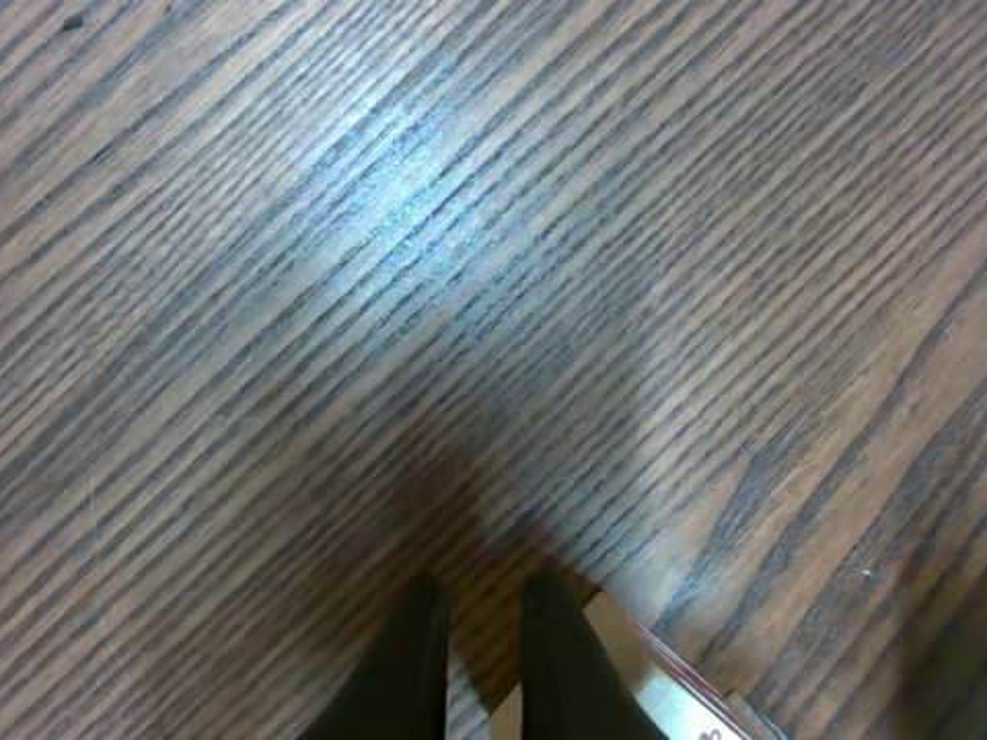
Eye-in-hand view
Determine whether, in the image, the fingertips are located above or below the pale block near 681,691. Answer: above
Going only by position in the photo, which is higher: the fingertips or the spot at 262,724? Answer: the fingertips
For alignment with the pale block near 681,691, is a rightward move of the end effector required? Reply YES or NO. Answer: YES
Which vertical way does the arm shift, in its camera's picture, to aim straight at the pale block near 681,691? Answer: down
